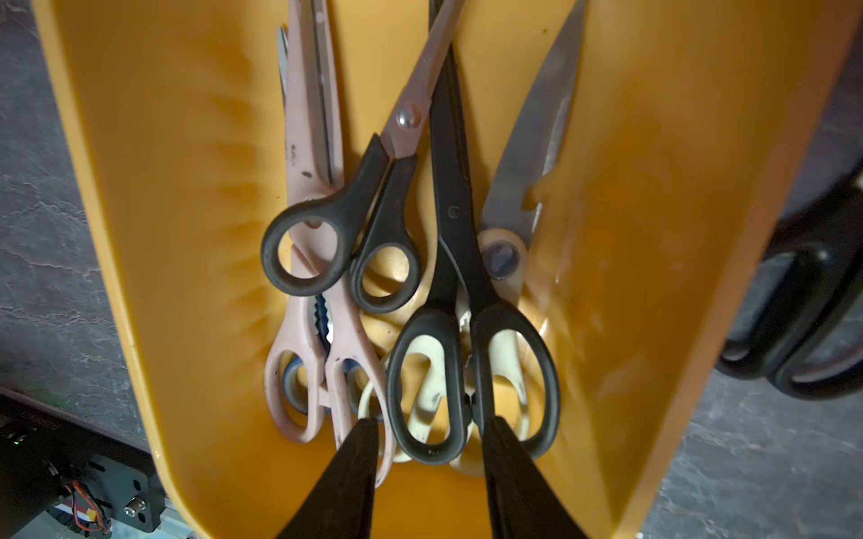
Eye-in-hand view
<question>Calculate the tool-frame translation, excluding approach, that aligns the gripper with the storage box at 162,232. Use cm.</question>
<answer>The in-plane displacement from the gripper axis to the storage box at 162,232 amounts to 8.9 centimetres left and 5.2 centimetres up.</answer>
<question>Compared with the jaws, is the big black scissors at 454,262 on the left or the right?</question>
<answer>That's right.</answer>
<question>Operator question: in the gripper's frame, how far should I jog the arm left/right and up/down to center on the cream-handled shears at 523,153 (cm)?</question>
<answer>To center the cream-handled shears at 523,153 on the tool axis, the gripper moves 3.6 centimetres right and 7.2 centimetres up.</answer>
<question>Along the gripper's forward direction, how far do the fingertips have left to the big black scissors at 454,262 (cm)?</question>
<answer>4.4 centimetres along the approach axis.</answer>
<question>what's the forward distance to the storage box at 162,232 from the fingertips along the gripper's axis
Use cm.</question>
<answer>3.1 centimetres in the pointing direction.</answer>
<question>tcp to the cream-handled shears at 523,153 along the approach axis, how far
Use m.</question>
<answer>Estimated 0.060 metres.</answer>
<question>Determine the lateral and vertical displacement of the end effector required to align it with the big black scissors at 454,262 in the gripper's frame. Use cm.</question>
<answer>To center the big black scissors at 454,262 on the tool axis, the gripper moves 1.0 centimetres right and 3.6 centimetres up.</answer>
